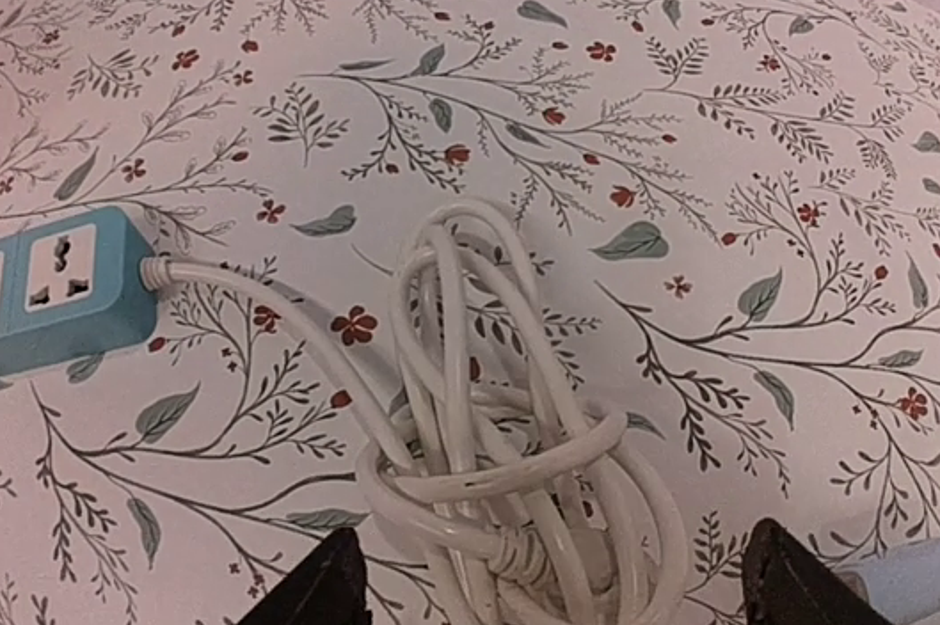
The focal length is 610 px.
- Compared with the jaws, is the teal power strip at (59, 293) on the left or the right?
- The teal power strip at (59, 293)? left.
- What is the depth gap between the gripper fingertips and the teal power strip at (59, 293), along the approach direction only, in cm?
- Looks like 9.4 cm.
